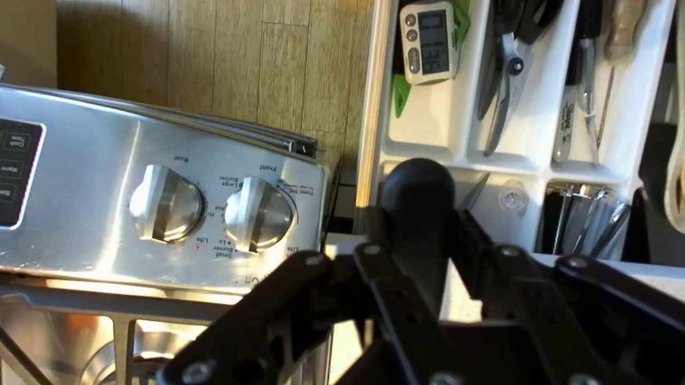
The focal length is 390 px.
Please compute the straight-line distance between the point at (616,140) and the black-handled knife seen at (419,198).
16.2 inches
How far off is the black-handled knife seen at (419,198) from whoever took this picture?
6.2 inches, roughly.
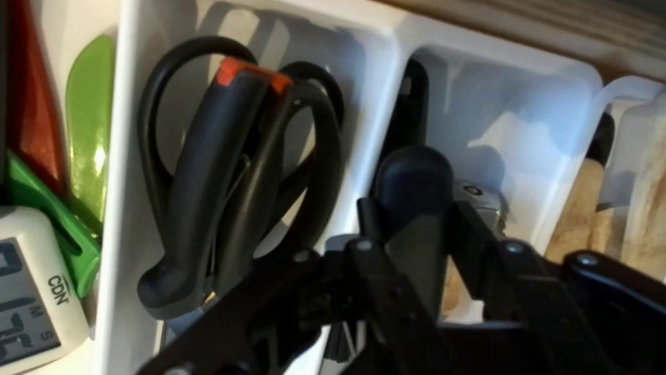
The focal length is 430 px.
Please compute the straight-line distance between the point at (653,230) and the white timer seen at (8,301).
11.1 inches
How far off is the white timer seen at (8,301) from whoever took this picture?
7.0 inches, roughly.
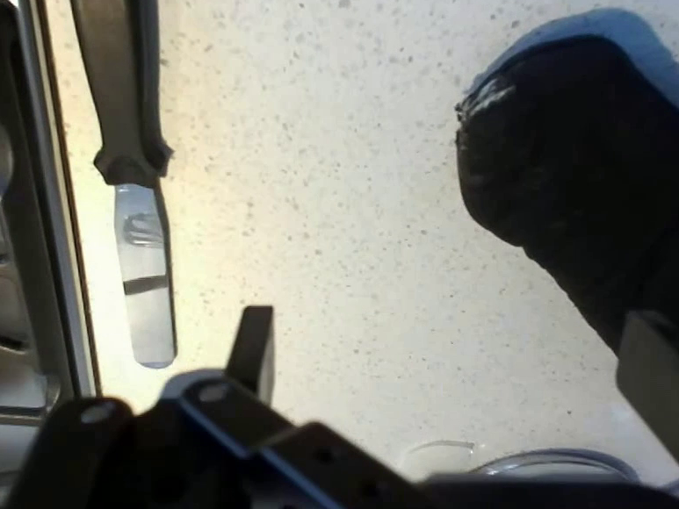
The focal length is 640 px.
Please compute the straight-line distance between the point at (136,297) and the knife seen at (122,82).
6.0 inches
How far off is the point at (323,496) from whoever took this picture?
3.2 inches, roughly.
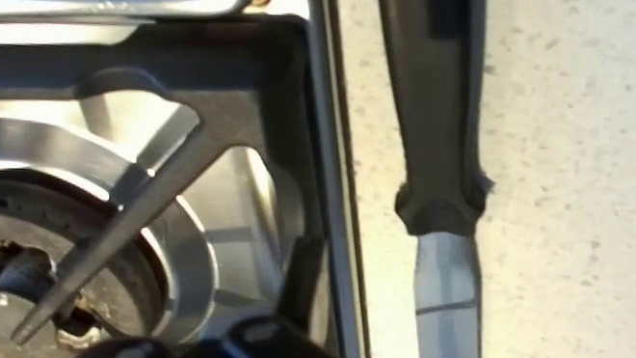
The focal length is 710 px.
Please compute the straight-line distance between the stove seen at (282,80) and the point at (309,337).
4.4 inches
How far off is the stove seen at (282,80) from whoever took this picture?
8.7 inches, roughly.
